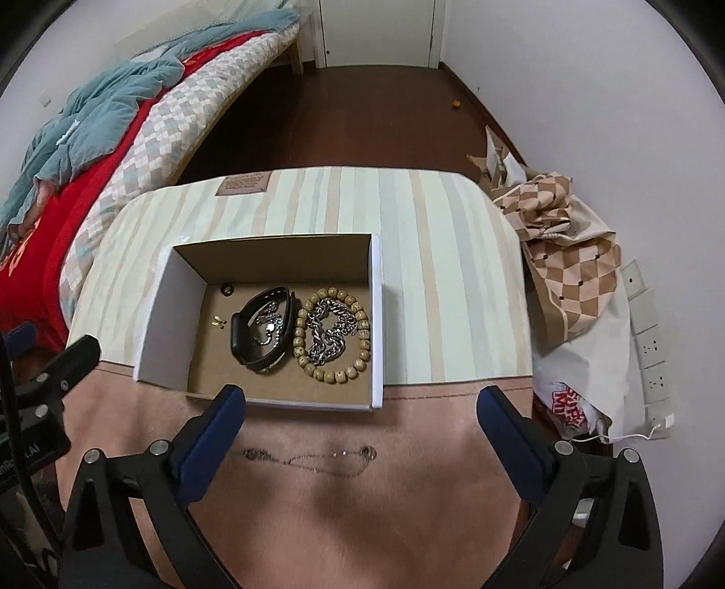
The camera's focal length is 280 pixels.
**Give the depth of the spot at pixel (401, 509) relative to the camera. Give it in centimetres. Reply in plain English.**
Relative to the camera, the spot at pixel (401, 509) sits at a depth of 17.9 centimetres.

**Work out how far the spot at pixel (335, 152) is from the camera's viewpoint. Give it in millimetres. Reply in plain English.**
The spot at pixel (335, 152) sits 1027 millimetres from the camera.

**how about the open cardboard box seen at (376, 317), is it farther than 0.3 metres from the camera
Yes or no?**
no

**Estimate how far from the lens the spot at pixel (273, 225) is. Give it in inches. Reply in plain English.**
Seen from the camera, the spot at pixel (273, 225) lies at a depth of 11.4 inches.

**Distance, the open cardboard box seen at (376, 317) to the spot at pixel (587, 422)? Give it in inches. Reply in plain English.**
The 3D distance between the open cardboard box seen at (376, 317) and the spot at pixel (587, 422) comes to 23.0 inches.

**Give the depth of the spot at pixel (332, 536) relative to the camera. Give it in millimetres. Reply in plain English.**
The camera sees the spot at pixel (332, 536) at a depth of 169 millimetres.

